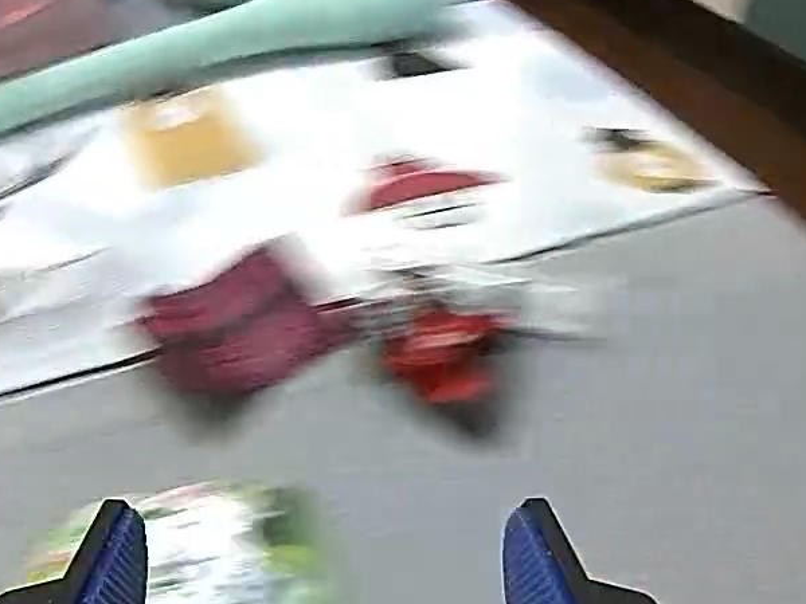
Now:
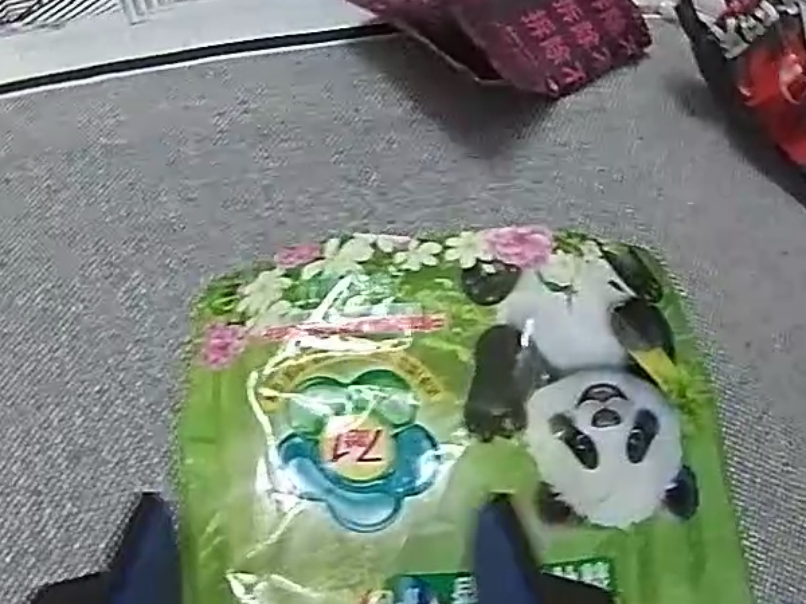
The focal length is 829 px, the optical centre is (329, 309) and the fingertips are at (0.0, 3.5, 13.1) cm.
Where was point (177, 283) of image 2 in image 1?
[23, 541]
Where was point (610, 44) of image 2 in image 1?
[299, 349]
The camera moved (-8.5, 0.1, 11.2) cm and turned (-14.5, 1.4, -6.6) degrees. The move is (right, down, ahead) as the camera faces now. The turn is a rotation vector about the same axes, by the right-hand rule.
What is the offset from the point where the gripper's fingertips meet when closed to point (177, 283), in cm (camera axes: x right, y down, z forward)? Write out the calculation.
Same point in image 1: (23, 541)
Lens distortion: too large to triangulate
Estimated depth: about 15.6 cm
Right of the camera = (x - centre x) * depth / focal length = (177 - 329) * 15.6 / 829 = -2.9 cm
Down from the camera = (y - centre y) * depth / focal length = (283 - 309) * 15.6 / 829 = -0.5 cm
From the fingertips = (right, down, depth) - fingertips = (-2.9, -0.5, 15.6) - (0.0, 3.5, 13.1) = (-2.9, -4.0, 2.5) cm
Would the fingertips close on that exact spot? no
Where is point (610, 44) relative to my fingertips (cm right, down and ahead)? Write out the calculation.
Same point in image 1: (299, 349)
Lens distortion: large, but it has little effect on this depth
With the camera's turn undone = (299, 349) rotated by (14.5, -1.4, 6.6) degrees = (286, 132)
Parallax in x = 286 - 610 = -324 px
Pixels from centre = 286 - 329 = -43 px
Depth = (focal length * move right - pixels from centre * move ahead) / parallax = (829 * (-8.5) - (-43) * 11.2) / (-324) = (-7046.5 - (-481.6)) / (-324) = -6564.9 / (-324) = 20.3 cm
Right of the camera: about 7.5 cm
Down from the camera: about -7.0 cm
From the fingertips = (right, down, depth) - fingertips = (7.5, -7.0, 20.3) - (0.0, 3.5, 13.1) = (7.5, -10.5, 7.2) cm
Would the fingertips close on that exact spot? no
